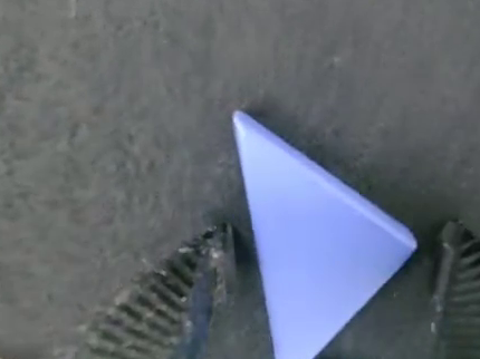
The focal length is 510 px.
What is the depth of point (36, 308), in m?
0.12
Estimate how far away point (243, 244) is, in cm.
11.7
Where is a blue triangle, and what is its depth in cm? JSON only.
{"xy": [328, 245], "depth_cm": 11.1}
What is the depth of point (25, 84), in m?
0.11
